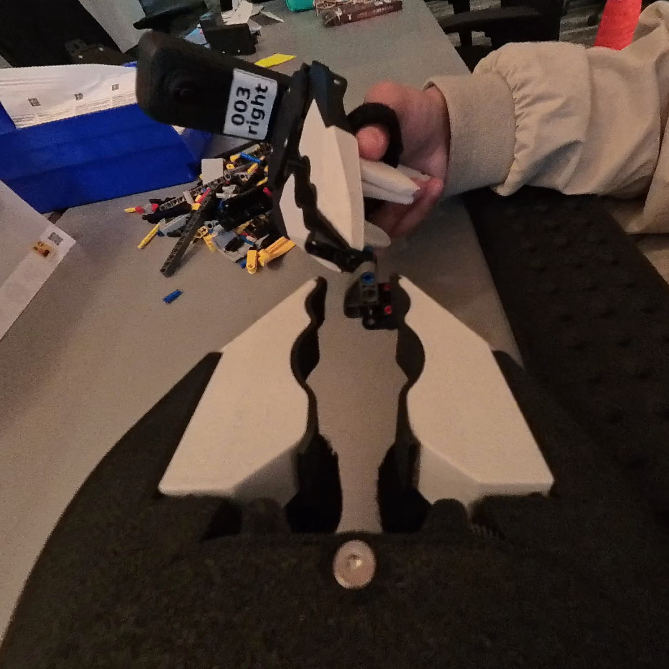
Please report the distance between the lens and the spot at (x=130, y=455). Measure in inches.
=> 2.9 inches
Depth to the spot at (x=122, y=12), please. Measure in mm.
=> 3883 millimetres
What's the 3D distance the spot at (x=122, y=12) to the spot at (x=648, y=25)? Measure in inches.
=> 215.2 inches
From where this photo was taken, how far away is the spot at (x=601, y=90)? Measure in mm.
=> 248 millimetres
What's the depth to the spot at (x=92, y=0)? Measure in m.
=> 3.660 metres
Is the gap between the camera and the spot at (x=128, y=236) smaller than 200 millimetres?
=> nope
